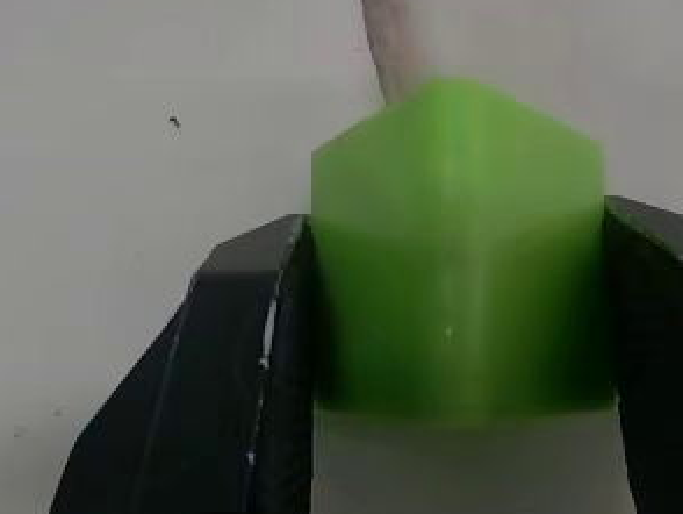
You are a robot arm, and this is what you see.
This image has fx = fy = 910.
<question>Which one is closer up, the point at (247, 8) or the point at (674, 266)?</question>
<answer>The point at (674, 266)</answer>
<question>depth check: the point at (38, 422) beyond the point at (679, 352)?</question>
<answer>Yes</answer>
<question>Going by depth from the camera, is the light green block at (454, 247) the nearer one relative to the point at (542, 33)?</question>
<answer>Yes</answer>
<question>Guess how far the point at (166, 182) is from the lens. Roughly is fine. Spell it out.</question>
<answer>Eleven centimetres</answer>
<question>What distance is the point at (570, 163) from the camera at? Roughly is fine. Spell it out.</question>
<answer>Nine centimetres</answer>
